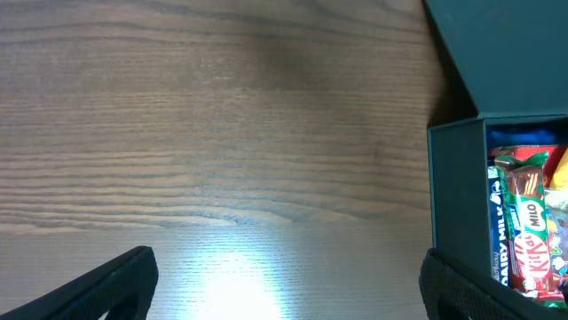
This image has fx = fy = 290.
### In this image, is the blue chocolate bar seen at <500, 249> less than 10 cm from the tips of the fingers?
No.

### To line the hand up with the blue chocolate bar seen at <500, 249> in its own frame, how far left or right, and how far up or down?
19.5 cm right / 11.4 cm down.

